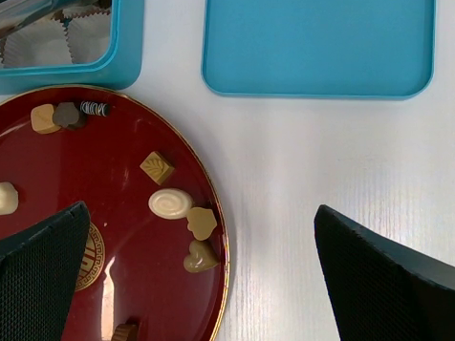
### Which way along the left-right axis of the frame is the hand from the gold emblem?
right

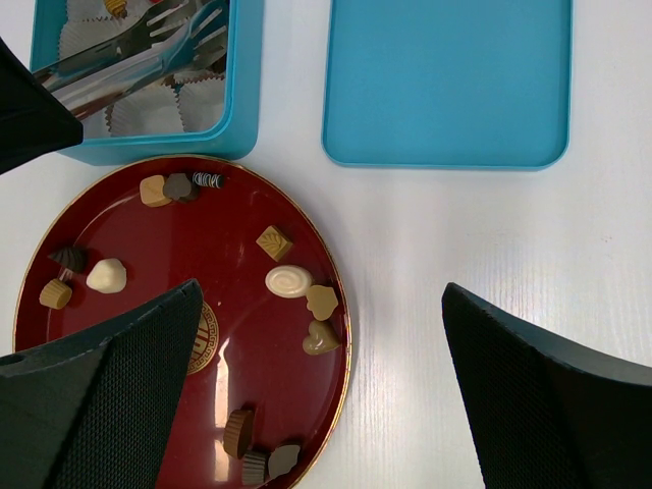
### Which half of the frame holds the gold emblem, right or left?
left

